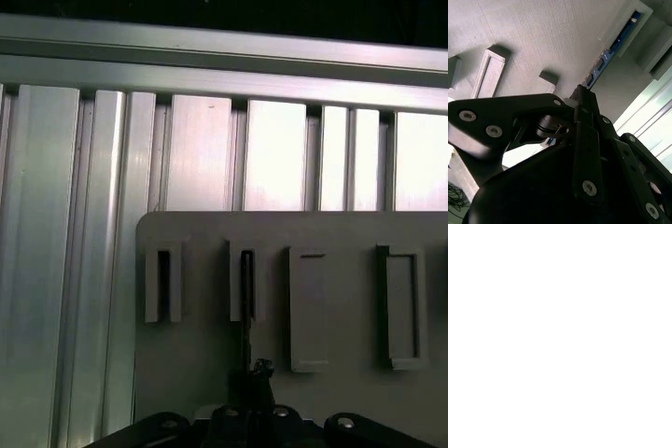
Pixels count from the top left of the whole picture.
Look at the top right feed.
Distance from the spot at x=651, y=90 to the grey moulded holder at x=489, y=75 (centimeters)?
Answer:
Somewhere around 15.1 centimeters.
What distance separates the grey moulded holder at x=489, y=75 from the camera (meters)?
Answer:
That's 0.166 meters.
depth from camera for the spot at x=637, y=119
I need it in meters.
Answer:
Approximately 0.192 meters.
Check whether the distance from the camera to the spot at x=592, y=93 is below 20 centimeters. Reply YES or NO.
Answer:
YES
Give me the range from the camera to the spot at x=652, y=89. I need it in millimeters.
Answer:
The spot at x=652, y=89 sits about 172 millimeters away.
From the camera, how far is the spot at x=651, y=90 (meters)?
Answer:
Roughly 0.173 meters.
